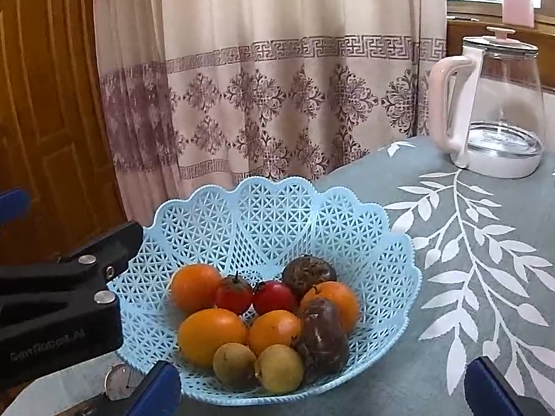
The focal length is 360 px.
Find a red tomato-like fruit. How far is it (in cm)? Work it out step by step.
Location: (272, 295)
Edges: (253, 298), (293, 295)
Span in the image = √((293 − 253)² + (298 − 295)²) = 40 px
True span ≈ 2.7 cm
Distance from the camera = focal length × true span / span in the image = 360 × 2.7 / 40 = 24.3 cm
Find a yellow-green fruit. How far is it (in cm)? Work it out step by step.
Location: (279, 368)
Edges: (255, 369), (303, 369)
Span in the image = 303 − 255 = 48 px
True span ≈ 2.5 cm
Distance from the camera = focal length × true span / span in the image = 360 × 2.5 / 48 = 18.8 cm
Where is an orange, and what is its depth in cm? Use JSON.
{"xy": [205, 332], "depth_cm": 20.0}
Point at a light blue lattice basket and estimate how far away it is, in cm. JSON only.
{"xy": [250, 230], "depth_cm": 31.2}
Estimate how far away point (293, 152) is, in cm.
89.3
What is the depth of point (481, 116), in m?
0.43
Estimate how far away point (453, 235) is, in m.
0.33
